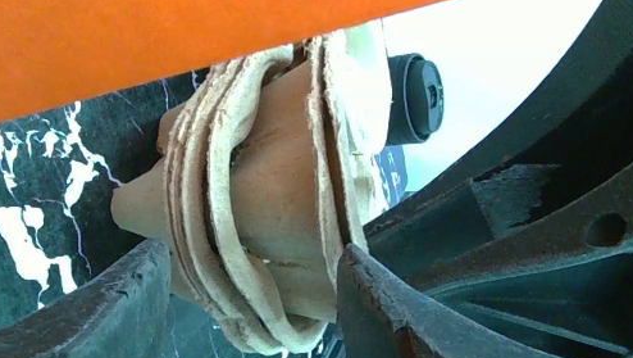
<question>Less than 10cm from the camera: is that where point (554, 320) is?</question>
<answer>No.</answer>
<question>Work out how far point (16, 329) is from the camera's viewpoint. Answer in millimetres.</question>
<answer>Roughly 83mm.</answer>
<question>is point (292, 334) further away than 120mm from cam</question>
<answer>Yes.</answer>
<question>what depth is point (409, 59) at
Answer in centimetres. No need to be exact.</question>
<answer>Estimated at 53cm.</answer>
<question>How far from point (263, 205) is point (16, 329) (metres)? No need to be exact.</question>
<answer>Close to 0.09m.</answer>
